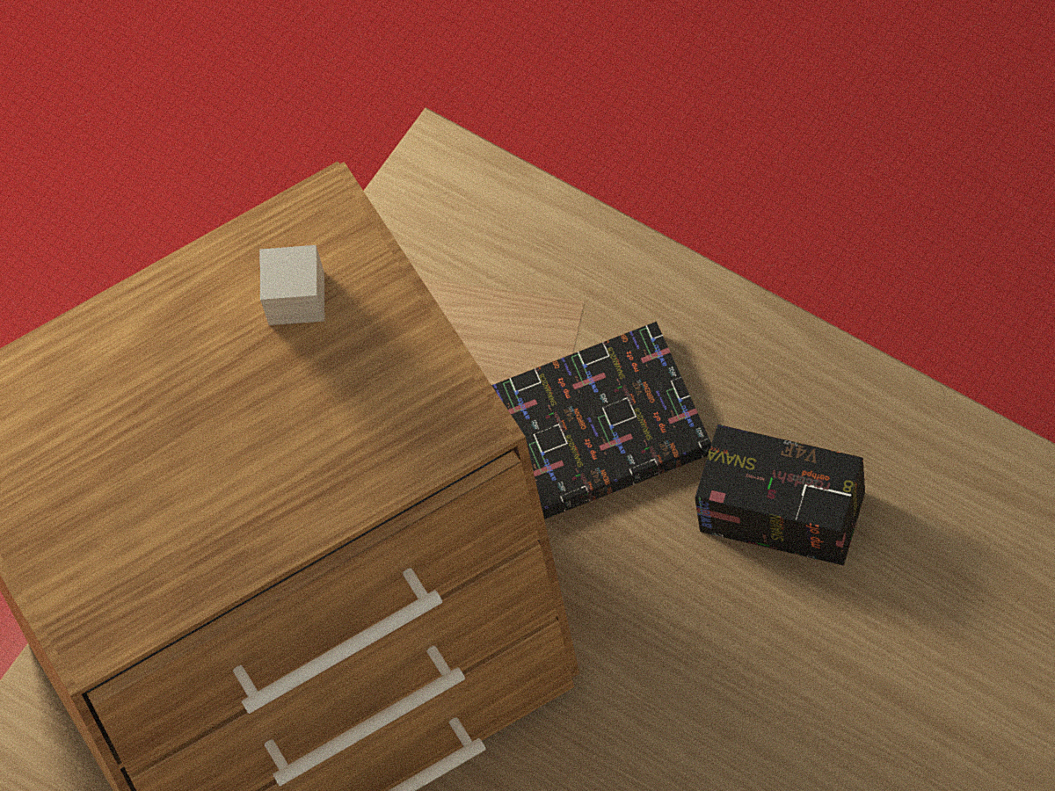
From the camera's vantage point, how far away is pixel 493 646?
3.342m

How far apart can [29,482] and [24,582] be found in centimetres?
8.0

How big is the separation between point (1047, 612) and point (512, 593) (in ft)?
1.610

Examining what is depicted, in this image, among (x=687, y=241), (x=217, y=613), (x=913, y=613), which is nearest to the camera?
(x=217, y=613)

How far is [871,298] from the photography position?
4333 mm

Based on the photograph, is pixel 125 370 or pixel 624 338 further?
pixel 624 338

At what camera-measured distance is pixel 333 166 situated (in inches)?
126.56

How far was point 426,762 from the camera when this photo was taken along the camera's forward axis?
11.345 ft

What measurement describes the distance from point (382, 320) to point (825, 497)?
503mm

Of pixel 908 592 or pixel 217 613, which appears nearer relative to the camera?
pixel 217 613

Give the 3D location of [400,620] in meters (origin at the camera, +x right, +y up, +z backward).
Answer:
(-0.094, -0.167, -3.127)

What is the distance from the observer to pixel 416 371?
3.131 metres

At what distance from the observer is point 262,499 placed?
3.098 meters

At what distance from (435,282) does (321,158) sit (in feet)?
2.658

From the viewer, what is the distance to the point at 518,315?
3663 mm

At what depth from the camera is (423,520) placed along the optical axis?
309.3 cm

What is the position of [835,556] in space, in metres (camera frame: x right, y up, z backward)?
(0.256, -0.134, -3.518)
